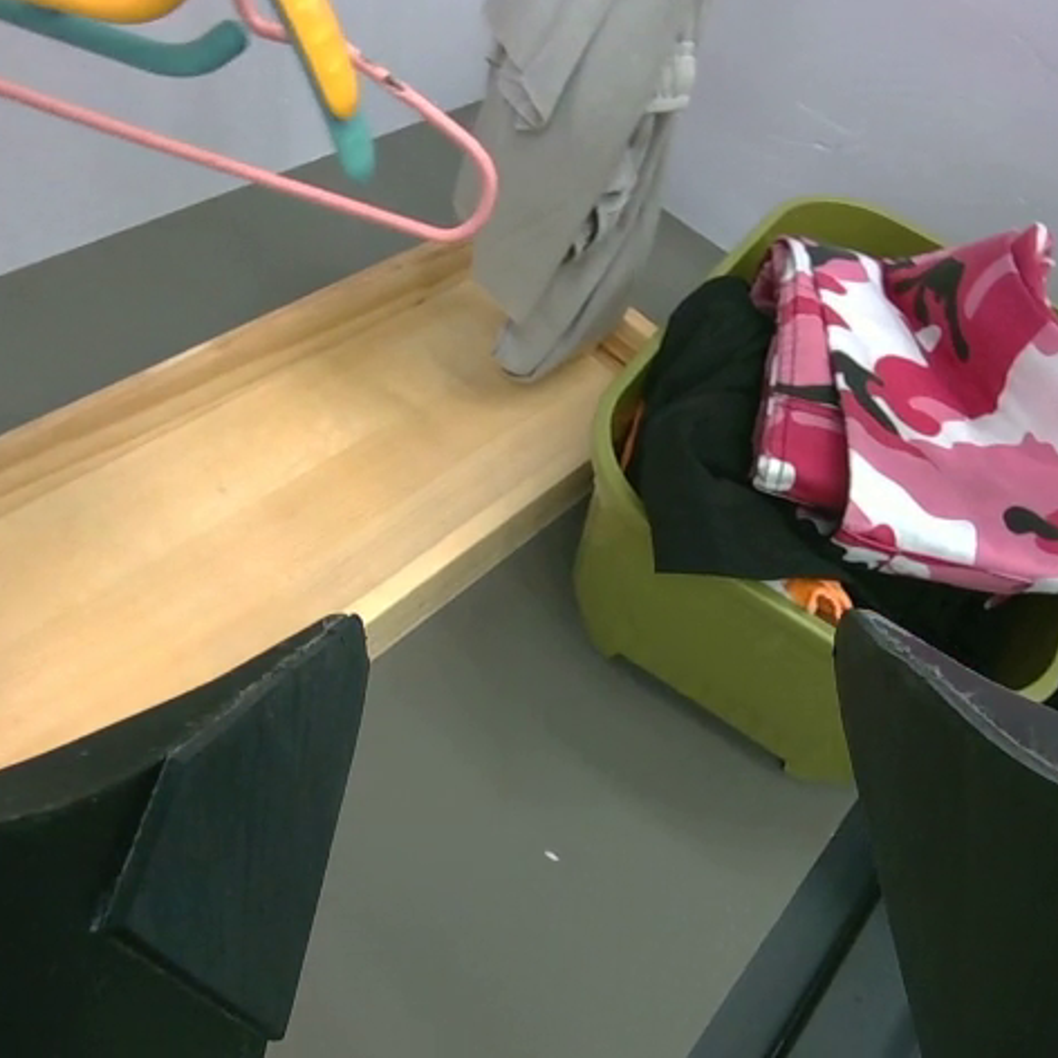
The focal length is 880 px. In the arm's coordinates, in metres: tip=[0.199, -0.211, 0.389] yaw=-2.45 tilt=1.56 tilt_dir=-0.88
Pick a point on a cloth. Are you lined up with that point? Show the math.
Cloth: at (1012, 469)
Going straight down, the gripper lands at: (448, 1023)
Error right in the image ≈ 0.270 m
Error up in the image ≈ 0.251 m
Image right, in the arm's axes = (cos(yaw), sin(yaw)) = (cos(-2.45), sin(-2.45)) = (-0.770, -0.638)
Image up, in the arm's axes = (-sin(yaw), cos(yaw)) = (0.638, -0.770)
Move = error right × image right + error up × image up = 0.270 × (-0.770, -0.638) + 0.251 × (0.638, -0.770) = (-0.048, -0.366) m
Target = tip + move = (0.199, -0.211) + (-0.048, -0.366) = (0.151, -0.577) m
Distance to move = √((-0.048)² + (-0.366)²) = 0.369 m
Lined up (within 0.02 m)? 0.369 ≥ 0.02, so no
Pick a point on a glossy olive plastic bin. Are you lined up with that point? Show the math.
Glossy olive plastic bin: at (731, 644)
Going straight down, the gripper lands at: (448, 1023)
Error right in the image ≈ 0.124 m
Error up in the image ≈ 0.165 m
Image right, in the arm's axes = (cos(yaw), sin(yaw)) = (cos(-2.45), sin(-2.45)) = (-0.770, -0.638)
Image up, in the arm's axes = (-sin(yaw), cos(yaw)) = (0.638, -0.770)
Move = error right × image right + error up × image up = 0.124 × (-0.770, -0.638) + 0.165 × (0.638, -0.770) = (0.010, -0.206) m
Target = tip + move = (0.199, -0.211) + (0.010, -0.206) = (0.209, -0.417) m
Distance to move = √(0.010² + (-0.206)²) = 0.206 m
Lined up (within 0.02 m)? 0.206 ≥ 0.02, so no
